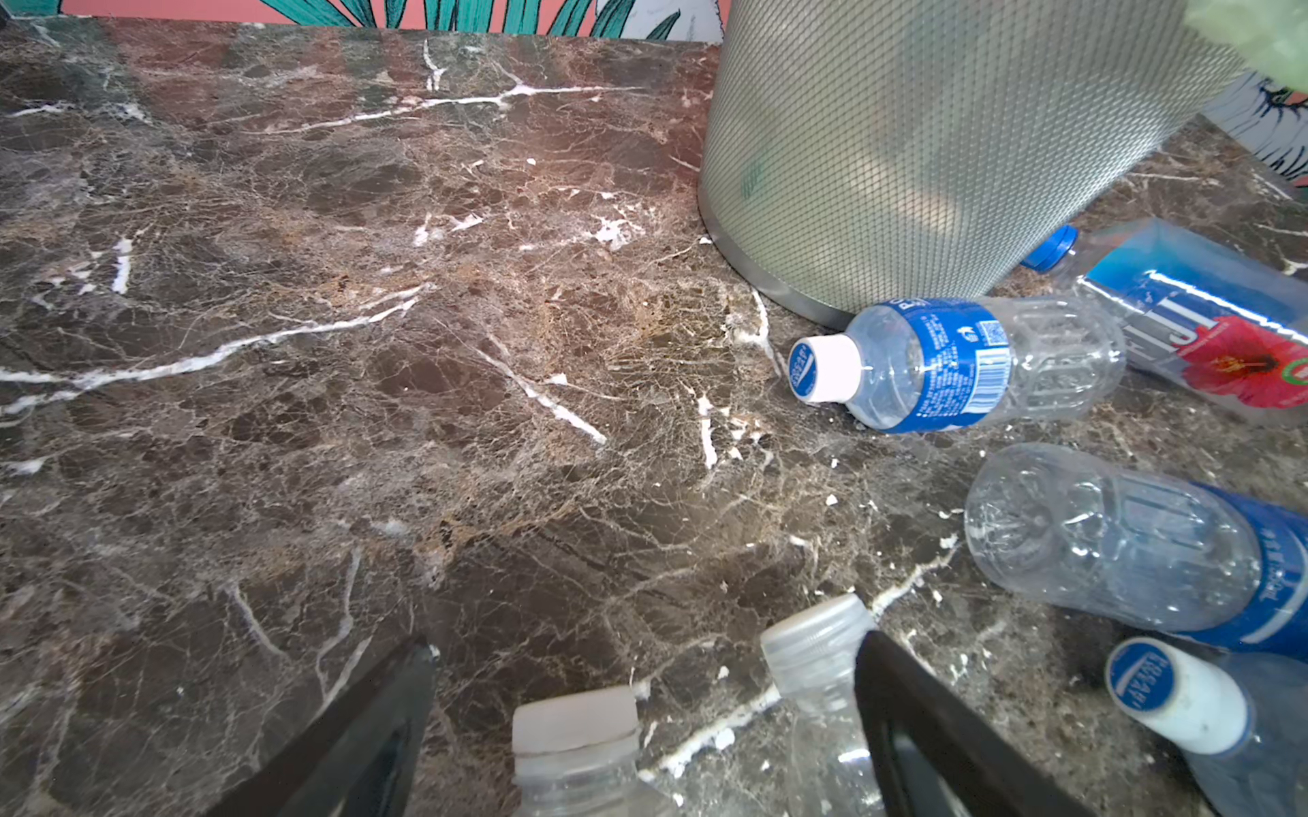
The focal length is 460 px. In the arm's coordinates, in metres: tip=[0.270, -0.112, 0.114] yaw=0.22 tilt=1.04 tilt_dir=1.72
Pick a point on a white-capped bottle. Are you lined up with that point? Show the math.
White-capped bottle: pixel (573, 728)
Going straight down, the gripper lands at: (600, 685)
Gap right in the picture: about -0.011 m
Gap up in the picture: about -0.012 m
Picture right, in the arm's axes = (cos(yaw), sin(yaw)) = (cos(0.22), sin(0.22)) = (0.976, 0.218)
Picture up, in the arm's axes = (-sin(yaw), cos(yaw)) = (-0.218, 0.976)
Move = gap right * picture right + gap up * picture up = -0.011 * (0.976, 0.218) + (-0.012) * (-0.218, 0.976) = (-0.008, -0.014) m
Goal = tip + move = (0.270, -0.112) + (-0.008, -0.014) = (0.262, -0.126) m
Length of the move = sqrt((-0.008)^2 + (-0.014)^2) = 0.016 m
Lined up (within 0.02 m)? 0.016 < 0.02, so yes
